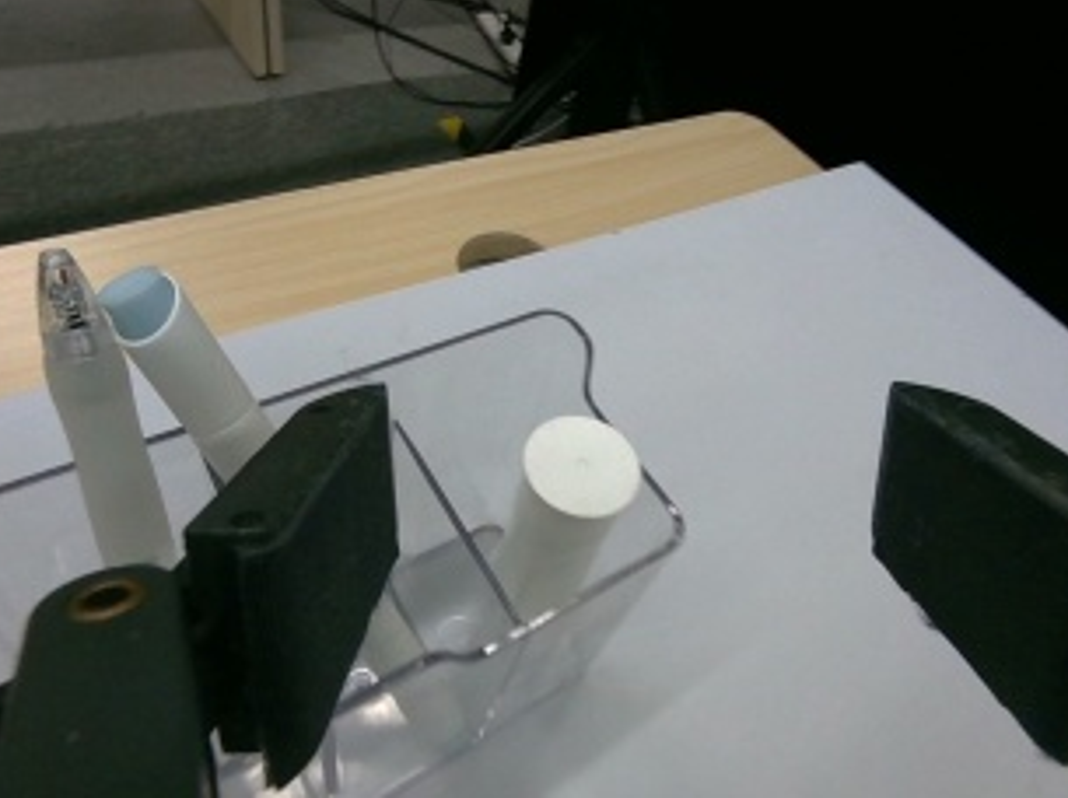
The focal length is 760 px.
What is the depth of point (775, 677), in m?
0.244
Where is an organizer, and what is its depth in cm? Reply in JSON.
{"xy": [456, 666], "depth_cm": 13.8}
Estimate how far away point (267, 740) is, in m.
0.068
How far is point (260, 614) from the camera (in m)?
0.065
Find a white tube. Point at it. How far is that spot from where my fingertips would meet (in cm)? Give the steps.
Where the fingertips would meet: pixel (638, 429), depth: about 11.4 cm
White tube: pixel (162, 334), depth: about 12.1 cm
Ahead = object depth - fingertip depth = 12.1 - 11.4 = 0.7 cm
Right of the fingertips: about -7.5 cm
Down from the fingertips: about -1.5 cm
Total distance = sqrt(ahead^2 + right^2 + down^2) = sqrt(0.7^2 + (-7.5)^2 + (-1.5)^2) = 7.7 cm
